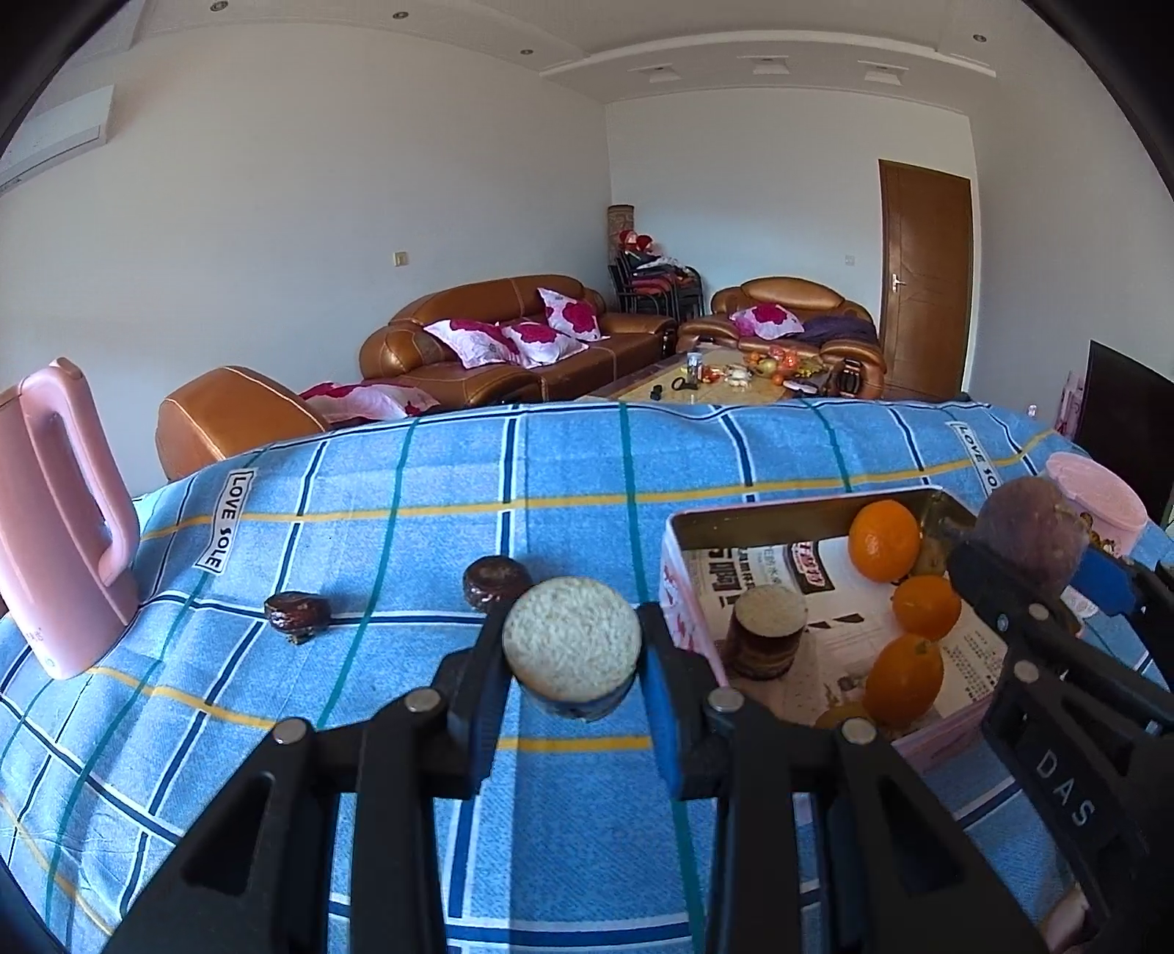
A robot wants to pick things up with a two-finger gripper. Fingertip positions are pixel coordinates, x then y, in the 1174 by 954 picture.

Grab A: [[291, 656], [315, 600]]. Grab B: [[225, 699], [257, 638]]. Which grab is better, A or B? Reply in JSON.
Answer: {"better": "A", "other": "misses"}

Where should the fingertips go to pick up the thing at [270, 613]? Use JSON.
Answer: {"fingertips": [[254, 659], [354, 591]]}

